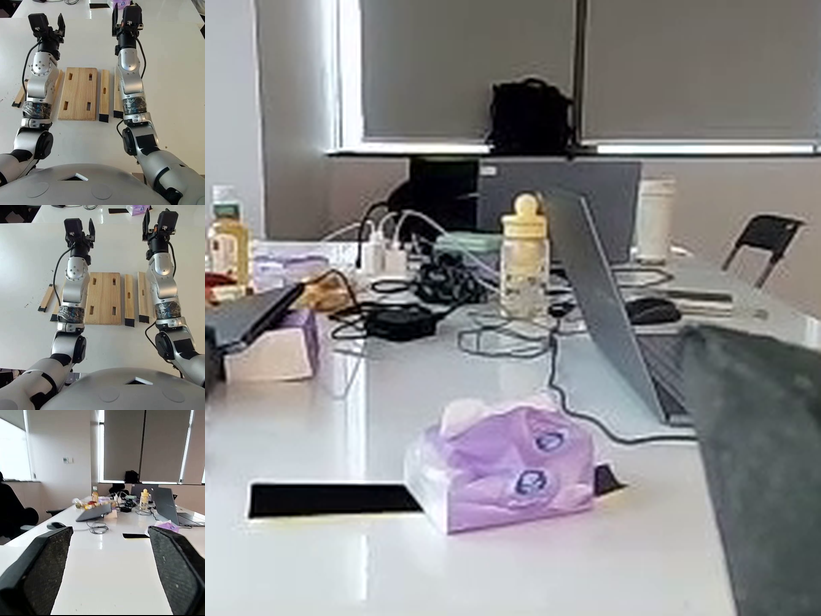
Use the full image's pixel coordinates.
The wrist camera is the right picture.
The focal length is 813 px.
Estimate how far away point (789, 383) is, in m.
0.076
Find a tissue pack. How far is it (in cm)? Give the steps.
Pixel: (507, 464)
Edges: (406, 475), (597, 445)
Apparent size = sqrt((597 - 406)**2 + (475 - 445)**2) = 193 px
Physical size ~ 14.4 cm
Distance = focal length * physical size / apparent size = 813 * 14.4 / 193 = 60.7 cm
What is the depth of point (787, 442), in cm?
7.5
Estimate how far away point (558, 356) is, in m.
1.007
